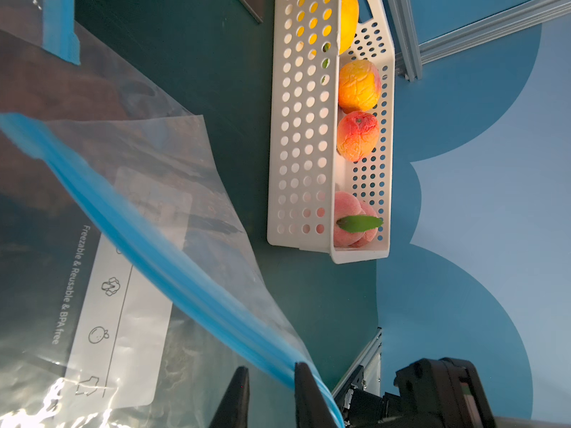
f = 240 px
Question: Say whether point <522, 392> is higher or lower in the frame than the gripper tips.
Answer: lower

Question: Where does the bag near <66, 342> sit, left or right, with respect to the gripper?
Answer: left

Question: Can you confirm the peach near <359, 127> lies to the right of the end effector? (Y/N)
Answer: Y

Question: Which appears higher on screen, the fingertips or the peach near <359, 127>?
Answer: the peach near <359, 127>

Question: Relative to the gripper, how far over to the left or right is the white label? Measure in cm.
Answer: left 9.4 cm

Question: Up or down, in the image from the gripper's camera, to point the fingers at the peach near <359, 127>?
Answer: up

